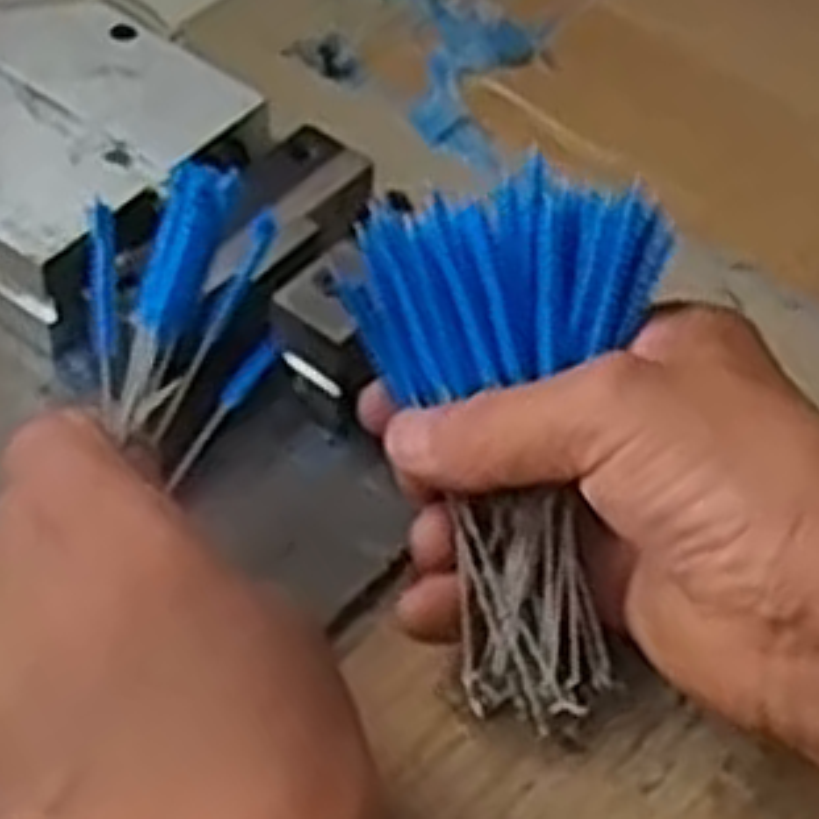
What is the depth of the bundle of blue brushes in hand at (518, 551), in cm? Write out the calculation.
Edge pixels: (550, 167), (475, 714)
Physical size ≈ 13.6 cm
Size in pixels = √((550 - 475)² + (714 - 167)²) = 552 px
Focal length ≈ 1760 px
Depth = focal length · physical size / size in pixels = 1760 · 13.6 / 552 = 43.4 cm
